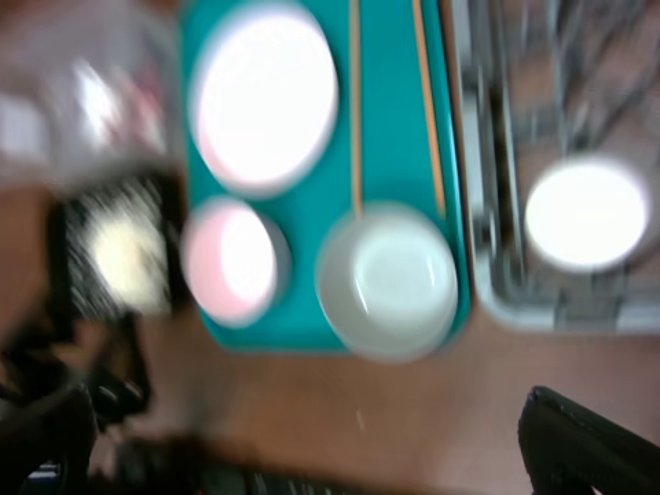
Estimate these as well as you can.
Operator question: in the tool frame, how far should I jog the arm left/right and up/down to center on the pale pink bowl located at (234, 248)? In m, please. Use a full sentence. Aligning the claw with the pale pink bowl located at (234, 248) in the gripper's own frame takes 0.080 m to the left and 0.133 m down.
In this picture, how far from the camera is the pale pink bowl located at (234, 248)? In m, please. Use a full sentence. The pale pink bowl located at (234, 248) sits 0.485 m from the camera.
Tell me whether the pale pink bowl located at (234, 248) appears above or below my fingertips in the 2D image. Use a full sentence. In the 2D image, the pale pink bowl located at (234, 248) is above the fingertips.
